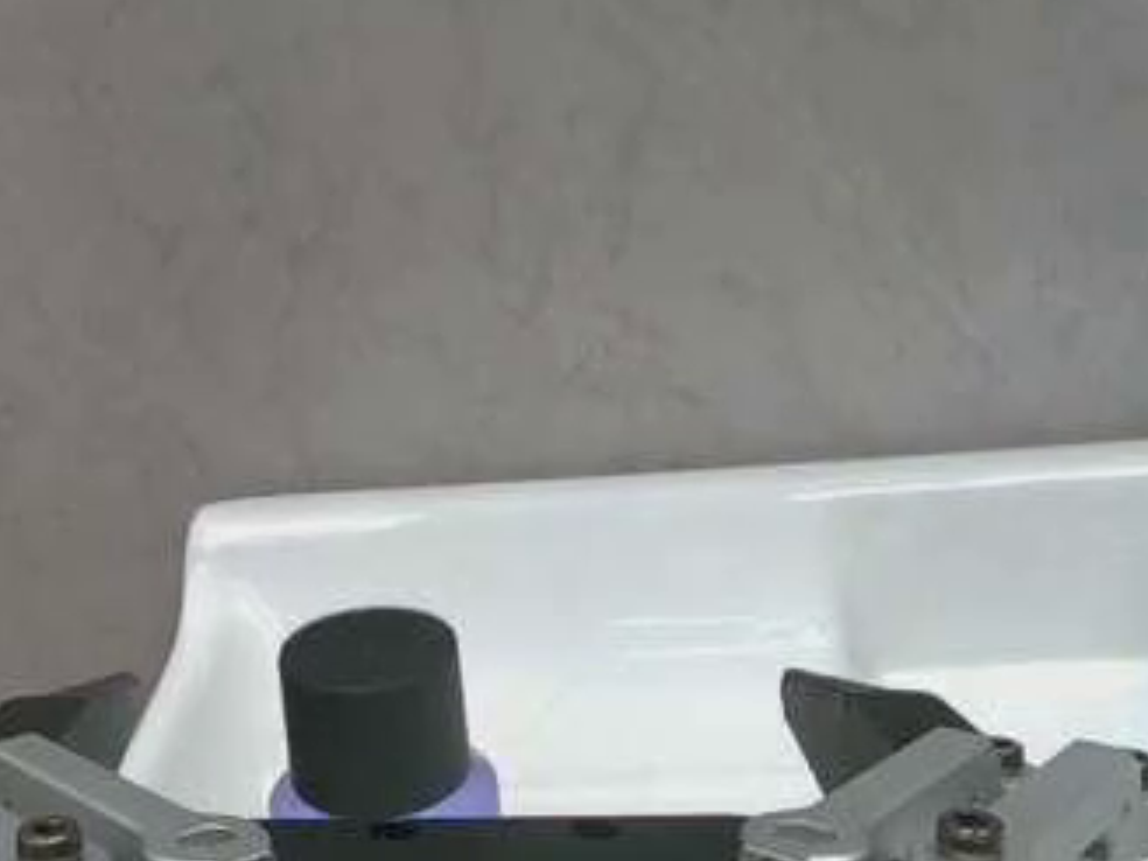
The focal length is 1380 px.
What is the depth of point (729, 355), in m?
0.46
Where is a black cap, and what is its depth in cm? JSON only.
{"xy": [372, 677], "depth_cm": 24.5}
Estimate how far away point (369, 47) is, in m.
0.44
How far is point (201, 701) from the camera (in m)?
0.41
